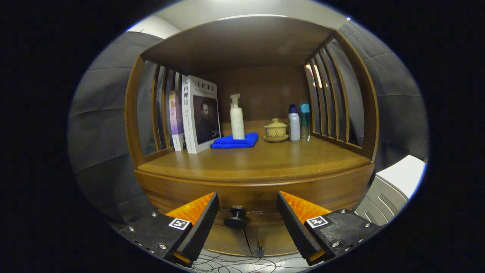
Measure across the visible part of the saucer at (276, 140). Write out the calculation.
Actual size ≈ 7.7 cm
Edges: (265, 139), (288, 137)
Size in pixels = sqrt((288 - 265)^2 + (139 - 137)^2) = 23 px
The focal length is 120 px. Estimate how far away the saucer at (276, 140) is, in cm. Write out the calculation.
Distance = focal length * actual size / size in pixels = 120 * 7.7 / 23 = 40.2 cm
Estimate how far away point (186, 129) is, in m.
0.337
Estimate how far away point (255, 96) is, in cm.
49.5
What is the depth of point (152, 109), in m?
0.289
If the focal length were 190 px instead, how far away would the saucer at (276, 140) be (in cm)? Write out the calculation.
Distance = focal length * actual size / size in pixels = 190 * 7.7 / 23 = 63.6 cm
